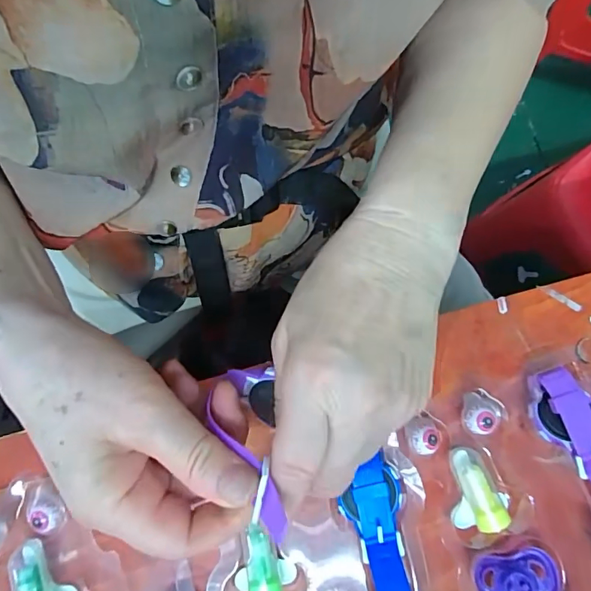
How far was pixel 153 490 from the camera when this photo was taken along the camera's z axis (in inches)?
7.58

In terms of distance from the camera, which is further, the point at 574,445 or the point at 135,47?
the point at 574,445

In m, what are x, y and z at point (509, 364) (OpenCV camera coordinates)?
(0.139, 0.044, 0.302)

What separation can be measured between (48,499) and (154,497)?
0.373 feet

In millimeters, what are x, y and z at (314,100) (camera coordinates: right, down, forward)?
(8, -87, 201)

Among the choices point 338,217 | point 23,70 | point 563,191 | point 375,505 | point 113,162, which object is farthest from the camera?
point 563,191

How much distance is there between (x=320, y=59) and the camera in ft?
0.61

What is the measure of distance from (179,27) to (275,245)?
183 millimetres

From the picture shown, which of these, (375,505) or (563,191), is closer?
(375,505)

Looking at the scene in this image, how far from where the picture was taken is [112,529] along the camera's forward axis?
18.0 centimetres

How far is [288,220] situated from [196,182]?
0.10 metres

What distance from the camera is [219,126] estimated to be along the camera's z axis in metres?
0.24

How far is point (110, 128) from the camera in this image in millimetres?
212

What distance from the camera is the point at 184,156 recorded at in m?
0.25

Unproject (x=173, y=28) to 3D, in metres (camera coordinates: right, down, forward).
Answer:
(-0.052, -0.113, 0.189)

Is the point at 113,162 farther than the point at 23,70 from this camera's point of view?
Yes

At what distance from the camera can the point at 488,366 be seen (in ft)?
0.99

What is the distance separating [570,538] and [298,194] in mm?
271

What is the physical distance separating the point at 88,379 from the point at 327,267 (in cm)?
11.2

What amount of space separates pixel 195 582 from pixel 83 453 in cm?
12.8

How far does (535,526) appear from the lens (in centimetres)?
27.6

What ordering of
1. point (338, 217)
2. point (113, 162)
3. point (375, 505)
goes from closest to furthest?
point (113, 162) → point (375, 505) → point (338, 217)

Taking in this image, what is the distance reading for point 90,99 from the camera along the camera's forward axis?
203mm
